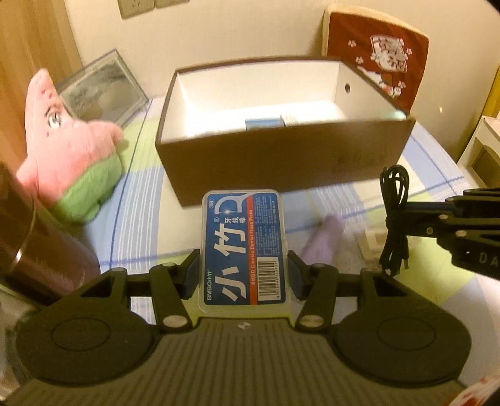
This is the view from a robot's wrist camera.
How much jaw opening does the blue label @ <243, 251> require? (Unit: cm) Use a full sentence.
A gripper closing on the blue label @ <243, 251> needs an opening of about 4.7 centimetres.
Give me the depth of the purple tube @ <322, 245>. (Unit: cm) Use a full sentence.
The camera is separated from the purple tube @ <322, 245> by 25.6 centimetres.
Which has the larger distance to the camera, the blue label @ <243, 251> or the pink plush toy @ <72, 166>? Use a full sentence.
Of the blue label @ <243, 251> and the pink plush toy @ <72, 166>, the one farther from the camera is the pink plush toy.
